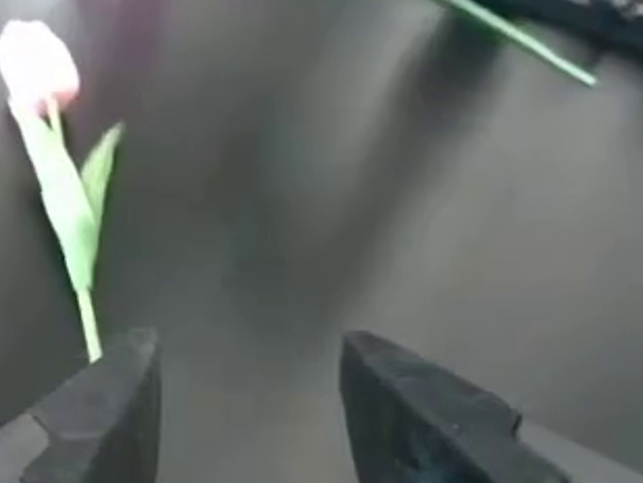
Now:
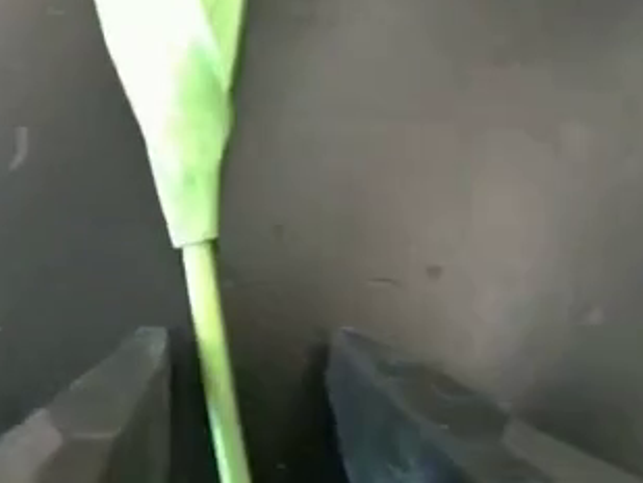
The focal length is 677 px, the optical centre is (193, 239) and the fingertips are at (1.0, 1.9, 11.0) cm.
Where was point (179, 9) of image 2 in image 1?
[76, 196]
